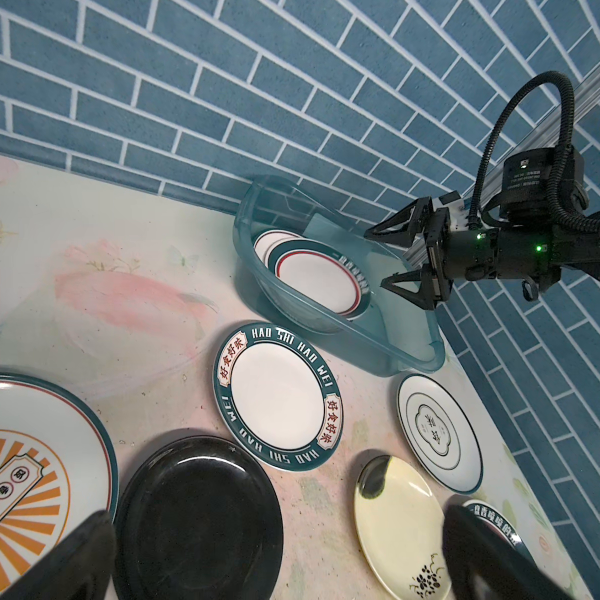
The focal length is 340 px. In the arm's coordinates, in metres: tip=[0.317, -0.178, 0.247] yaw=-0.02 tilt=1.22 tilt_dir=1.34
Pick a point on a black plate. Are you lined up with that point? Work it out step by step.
Black plate: pixel (198, 515)
Spot straight below the gripper: (110, 593)
Gap right in the image ~ 0.057 m
Gap up in the image ~ 0.053 m
Image right, in the arm's axes = (cos(yaw), sin(yaw)) = (cos(-0.02), sin(-0.02)) = (1.000, -0.020)
Image up, in the arm's axes = (-sin(yaw), cos(yaw)) = (0.020, 1.000)
Move = gap right * image right + gap up * image up = 0.057 * (1.000, -0.020) + 0.053 * (0.020, 1.000) = (0.058, 0.052) m
Goal = tip + move = (0.317, -0.178) + (0.058, 0.052) = (0.375, -0.126) m
Length of the move = sqrt(0.058**2 + 0.052**2) = 0.078 m
Lined up (within 0.02 m)? 0.078 >= 0.02, so no
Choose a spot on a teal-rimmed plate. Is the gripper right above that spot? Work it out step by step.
Teal-rimmed plate: pixel (275, 384)
Spot straight below the gripper: (110, 593)
Gap right in the image ~ 0.138 m
Gap up in the image ~ 0.204 m
Image right, in the arm's axes = (cos(yaw), sin(yaw)) = (cos(-0.02), sin(-0.02)) = (1.000, -0.020)
Image up, in the arm's axes = (-sin(yaw), cos(yaw)) = (0.020, 1.000)
Move = gap right * image right + gap up * image up = 0.138 * (1.000, -0.020) + 0.204 * (0.020, 1.000) = (0.142, 0.201) m
Goal = tip + move = (0.317, -0.178) + (0.142, 0.201) = (0.459, 0.023) m
Length of the move = sqrt(0.142**2 + 0.201**2) = 0.246 m
Lined up (within 0.02 m)? 0.246 >= 0.02, so no
